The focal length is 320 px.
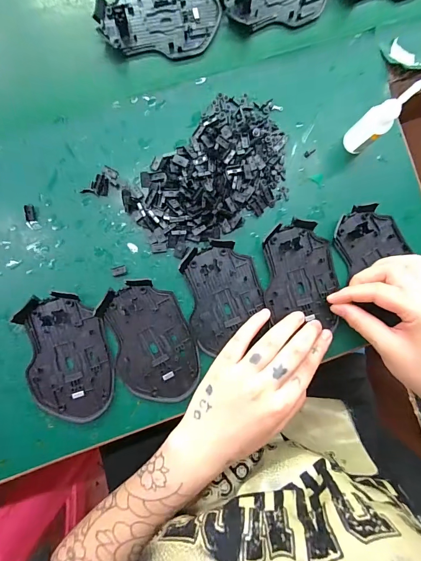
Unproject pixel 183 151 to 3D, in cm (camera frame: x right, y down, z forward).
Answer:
(-2.5, -12.0, 29.8)

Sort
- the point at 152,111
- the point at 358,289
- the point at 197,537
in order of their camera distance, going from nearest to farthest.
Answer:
1. the point at 197,537
2. the point at 358,289
3. the point at 152,111

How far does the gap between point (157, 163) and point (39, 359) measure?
20.9 centimetres

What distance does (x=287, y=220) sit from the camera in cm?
31.1

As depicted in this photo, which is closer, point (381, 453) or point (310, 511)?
point (310, 511)

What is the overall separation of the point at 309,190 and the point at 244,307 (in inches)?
5.22

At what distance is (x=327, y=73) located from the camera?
0.318m

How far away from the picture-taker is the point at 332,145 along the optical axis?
317 mm

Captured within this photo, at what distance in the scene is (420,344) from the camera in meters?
0.249

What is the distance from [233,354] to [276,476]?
4.79 inches

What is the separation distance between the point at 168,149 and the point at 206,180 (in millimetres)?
50

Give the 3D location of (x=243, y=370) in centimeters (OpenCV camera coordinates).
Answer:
(2.8, 7.7, 26.7)

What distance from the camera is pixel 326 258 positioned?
310 millimetres

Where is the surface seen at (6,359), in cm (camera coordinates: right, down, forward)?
(-18.5, 7.2, 29.1)

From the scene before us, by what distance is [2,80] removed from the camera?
0.994 ft

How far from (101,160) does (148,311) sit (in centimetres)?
14.7

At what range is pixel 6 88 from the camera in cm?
30.2

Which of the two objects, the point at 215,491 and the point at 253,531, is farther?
the point at 215,491

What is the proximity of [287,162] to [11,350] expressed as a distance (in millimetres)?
313

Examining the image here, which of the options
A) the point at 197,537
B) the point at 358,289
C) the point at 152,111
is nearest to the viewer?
the point at 197,537

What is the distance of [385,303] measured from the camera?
10.32 inches

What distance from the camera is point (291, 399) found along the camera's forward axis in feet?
0.862

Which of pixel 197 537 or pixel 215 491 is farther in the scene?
pixel 215 491
